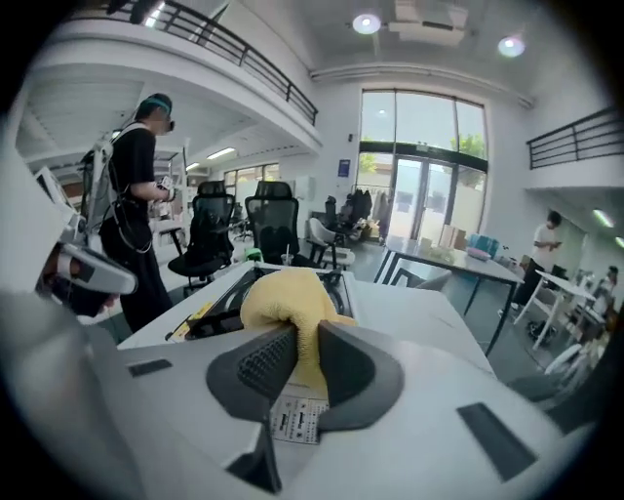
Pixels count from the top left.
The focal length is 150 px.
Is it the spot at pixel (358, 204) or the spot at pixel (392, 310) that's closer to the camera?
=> The spot at pixel (392, 310).
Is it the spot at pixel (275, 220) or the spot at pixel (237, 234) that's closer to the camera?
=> The spot at pixel (275, 220).
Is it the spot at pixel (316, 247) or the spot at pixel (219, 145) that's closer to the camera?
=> The spot at pixel (316, 247).
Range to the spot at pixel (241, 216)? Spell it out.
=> Four hundred seventy-two centimetres.
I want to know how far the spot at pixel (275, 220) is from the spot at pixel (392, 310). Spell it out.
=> One hundred nineteen centimetres.
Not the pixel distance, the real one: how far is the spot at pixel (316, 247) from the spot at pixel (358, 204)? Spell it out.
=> Two hundred fifty-eight centimetres.
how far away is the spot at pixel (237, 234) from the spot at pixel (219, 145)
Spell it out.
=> Two hundred sixty centimetres.
